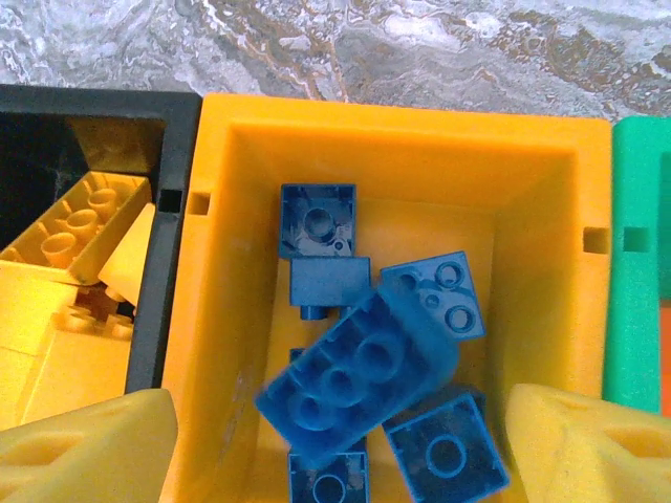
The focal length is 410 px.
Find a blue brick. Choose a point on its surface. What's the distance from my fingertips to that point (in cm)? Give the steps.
Where the fingertips would meet: at (341, 406), depth ≈ 9.3 cm
Blue brick: at (318, 220), depth ≈ 17.3 cm
Ahead = object depth - fingertip depth = 17.3 - 9.3 = 8.0 cm
Right of the fingertips ≈ -0.9 cm
Down from the fingertips ≈ -4.9 cm
Total distance = √(ahead² + right² + down²) = √(8.0² + (-0.9)² + (-4.9)²) = 9.4 cm
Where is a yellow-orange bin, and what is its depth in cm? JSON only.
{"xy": [506, 189], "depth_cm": 15.0}
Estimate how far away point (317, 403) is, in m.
0.132
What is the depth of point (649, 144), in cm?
11.0
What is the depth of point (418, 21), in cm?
20.3
